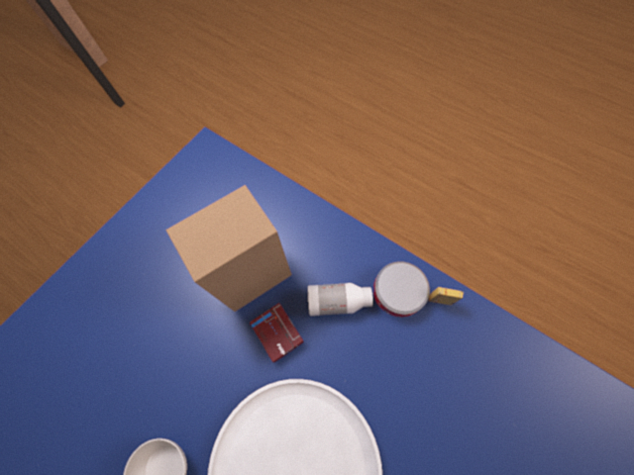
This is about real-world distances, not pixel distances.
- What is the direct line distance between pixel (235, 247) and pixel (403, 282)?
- About 10.9 inches
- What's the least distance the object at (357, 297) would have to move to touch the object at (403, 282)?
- About 0.3 inches
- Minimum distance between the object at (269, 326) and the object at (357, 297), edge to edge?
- About 1.2 inches
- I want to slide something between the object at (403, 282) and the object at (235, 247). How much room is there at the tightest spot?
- About 5.5 inches
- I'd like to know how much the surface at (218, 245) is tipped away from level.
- About 0°
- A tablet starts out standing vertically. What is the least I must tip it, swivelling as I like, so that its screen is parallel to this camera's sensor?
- About 67°
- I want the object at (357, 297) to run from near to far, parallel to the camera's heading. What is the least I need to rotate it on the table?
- About 90°
